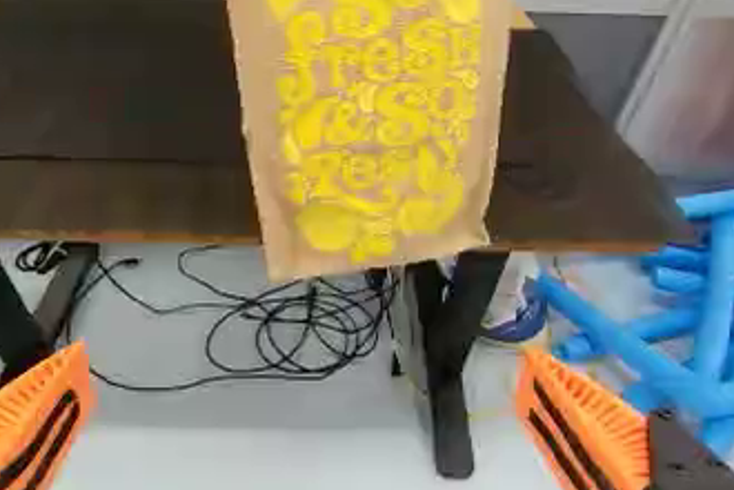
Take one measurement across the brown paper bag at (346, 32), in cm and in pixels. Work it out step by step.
Physical span ≈ 21.0 cm
Opposite edges: (237, 50), (510, 7)
Span in pixels = √((510 − 237)² + (50 − 7)²) = 276 px
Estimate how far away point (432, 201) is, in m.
0.481
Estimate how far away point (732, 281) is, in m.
1.157
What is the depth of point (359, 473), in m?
1.029
